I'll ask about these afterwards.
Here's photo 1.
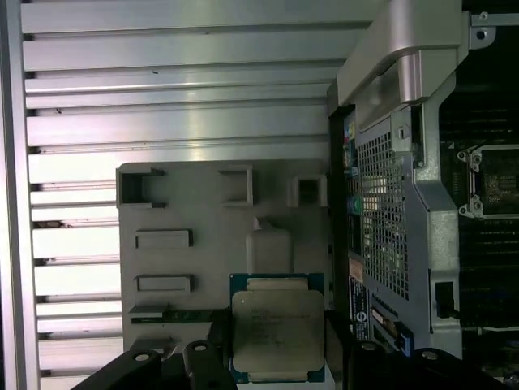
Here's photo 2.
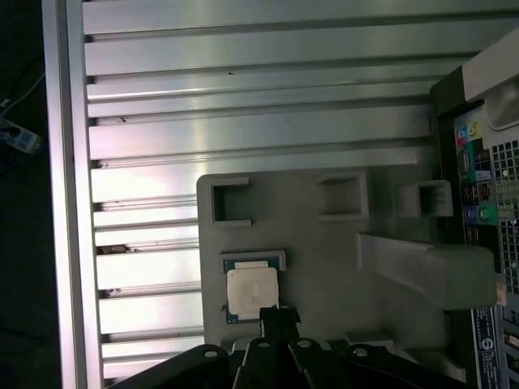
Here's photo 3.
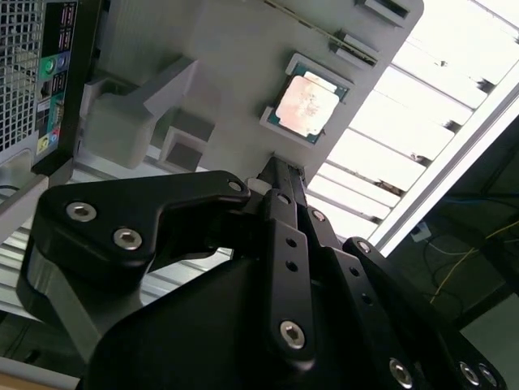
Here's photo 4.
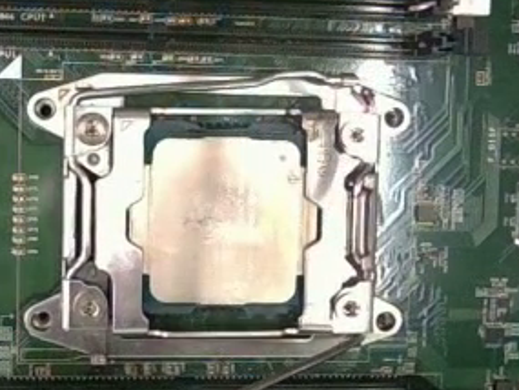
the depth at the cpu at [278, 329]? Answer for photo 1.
146 millimeters
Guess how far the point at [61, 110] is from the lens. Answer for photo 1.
338 millimeters
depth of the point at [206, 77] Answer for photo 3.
271 millimeters
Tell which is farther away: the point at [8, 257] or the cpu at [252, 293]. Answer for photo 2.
the point at [8, 257]
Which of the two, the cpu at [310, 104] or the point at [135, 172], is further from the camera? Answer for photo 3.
the point at [135, 172]
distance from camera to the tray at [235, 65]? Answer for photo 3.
265 millimeters
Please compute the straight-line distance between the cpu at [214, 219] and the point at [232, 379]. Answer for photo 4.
46 millimeters
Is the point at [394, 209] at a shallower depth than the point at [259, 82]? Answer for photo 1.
yes
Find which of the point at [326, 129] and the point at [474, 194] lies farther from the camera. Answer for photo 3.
the point at [474, 194]
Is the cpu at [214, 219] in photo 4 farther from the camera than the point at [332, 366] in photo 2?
yes
